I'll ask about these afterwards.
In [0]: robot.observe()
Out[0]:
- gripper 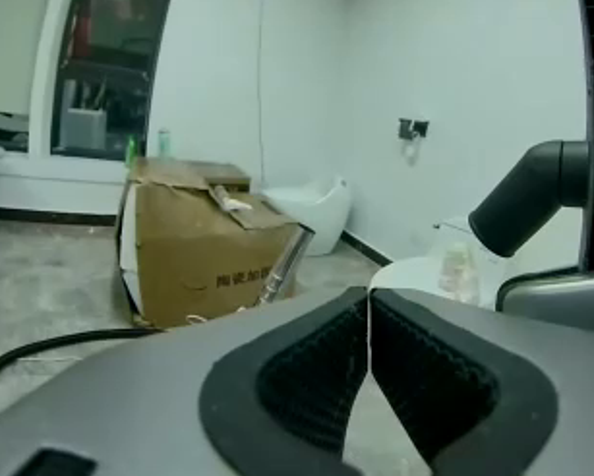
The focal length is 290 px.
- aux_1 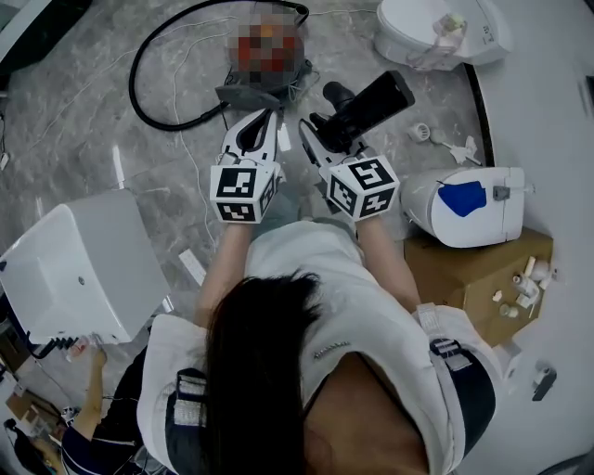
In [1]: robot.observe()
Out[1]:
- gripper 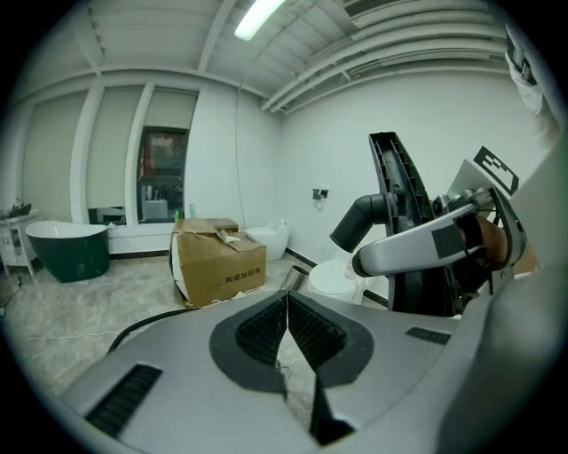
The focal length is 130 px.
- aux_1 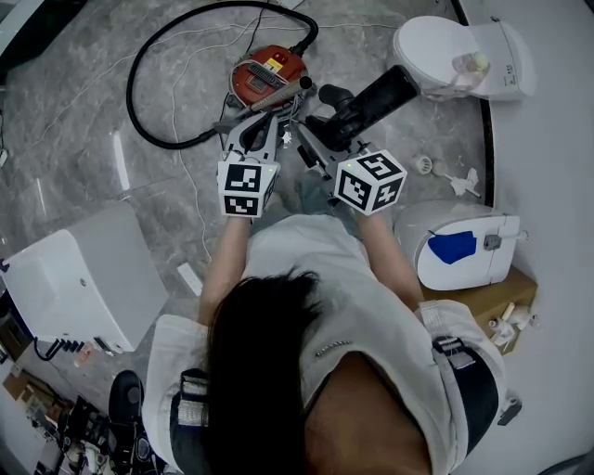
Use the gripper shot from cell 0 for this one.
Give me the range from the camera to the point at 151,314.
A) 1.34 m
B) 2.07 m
A

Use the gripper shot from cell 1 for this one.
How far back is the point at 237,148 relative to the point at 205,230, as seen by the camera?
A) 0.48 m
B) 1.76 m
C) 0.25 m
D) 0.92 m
D

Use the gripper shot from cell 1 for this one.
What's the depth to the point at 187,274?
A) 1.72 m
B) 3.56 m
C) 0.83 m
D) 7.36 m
C

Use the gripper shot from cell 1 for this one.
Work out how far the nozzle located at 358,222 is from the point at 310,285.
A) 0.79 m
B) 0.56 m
A

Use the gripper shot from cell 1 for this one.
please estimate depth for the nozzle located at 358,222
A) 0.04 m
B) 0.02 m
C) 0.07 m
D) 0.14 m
D

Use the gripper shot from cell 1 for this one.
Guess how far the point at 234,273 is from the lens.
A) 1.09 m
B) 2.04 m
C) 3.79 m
A

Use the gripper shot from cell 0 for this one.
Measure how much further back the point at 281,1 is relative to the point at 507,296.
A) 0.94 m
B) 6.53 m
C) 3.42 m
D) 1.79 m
D

